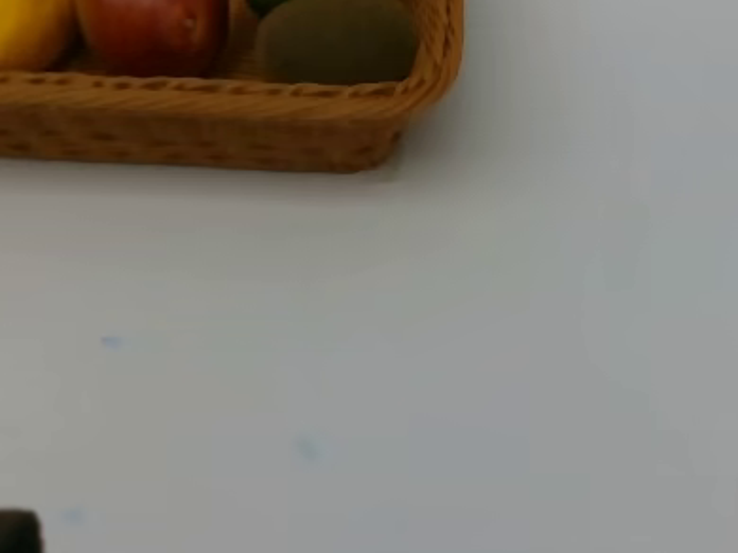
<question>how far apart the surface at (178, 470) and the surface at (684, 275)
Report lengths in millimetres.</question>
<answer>Approximately 234 mm</answer>
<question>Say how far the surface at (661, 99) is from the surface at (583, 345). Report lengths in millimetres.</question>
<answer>Approximately 177 mm</answer>
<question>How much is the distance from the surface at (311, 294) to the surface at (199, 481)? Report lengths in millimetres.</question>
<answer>Approximately 103 mm</answer>
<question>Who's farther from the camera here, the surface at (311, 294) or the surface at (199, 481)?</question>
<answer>The surface at (311, 294)</answer>
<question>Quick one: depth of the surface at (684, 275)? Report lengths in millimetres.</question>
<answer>Approximately 504 mm</answer>
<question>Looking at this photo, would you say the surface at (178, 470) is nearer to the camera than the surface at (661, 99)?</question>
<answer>Yes</answer>
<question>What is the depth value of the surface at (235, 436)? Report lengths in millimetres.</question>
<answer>Approximately 448 mm</answer>
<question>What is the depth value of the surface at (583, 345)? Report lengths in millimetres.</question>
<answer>Approximately 477 mm</answer>
